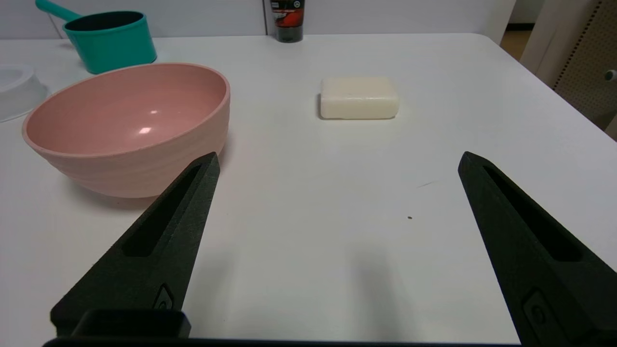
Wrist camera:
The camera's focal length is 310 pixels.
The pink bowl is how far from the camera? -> 12.0 inches.
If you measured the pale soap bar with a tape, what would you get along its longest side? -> 3.4 inches.
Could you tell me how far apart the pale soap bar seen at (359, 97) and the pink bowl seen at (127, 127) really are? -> 9.4 inches.
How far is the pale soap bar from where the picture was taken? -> 13.4 inches.
